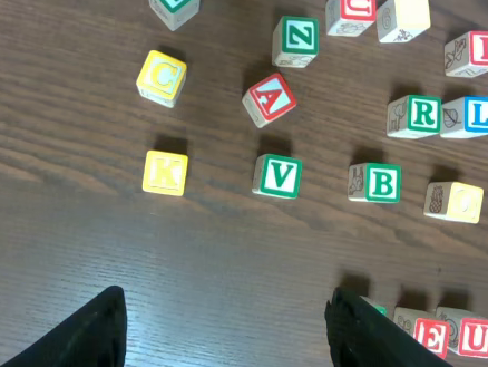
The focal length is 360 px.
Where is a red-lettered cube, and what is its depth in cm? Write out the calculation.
Position in the image: (270, 102)
Edges: (258, 82), (278, 117)
Apparent span = √((278 - 258)² + (117 - 82)²) = 40 px
Physical span ≈ 3.0 cm
Depth = focal length × physical span / apparent span = 360 × 3.0 / 40 = 27.0 cm
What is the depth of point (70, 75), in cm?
28.8
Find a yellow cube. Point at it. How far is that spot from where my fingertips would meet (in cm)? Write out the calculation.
Where the fingertips would meet: at (220, 308), depth ≈ 9.5 cm
Yellow cube: at (166, 164), depth ≈ 26.5 cm
Ahead = object depth - fingertip depth = 26.5 - 9.5 = 17.0 cm
Right of the fingertips ≈ -4.1 cm
Down from the fingertips ≈ -4.5 cm
Straight-line distance = √(ahead² + right² + down²) = √(17.0² + (-4.1)² + (-4.5)²) = 18.1 cm
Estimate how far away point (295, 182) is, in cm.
27.7
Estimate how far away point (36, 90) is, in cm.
28.4
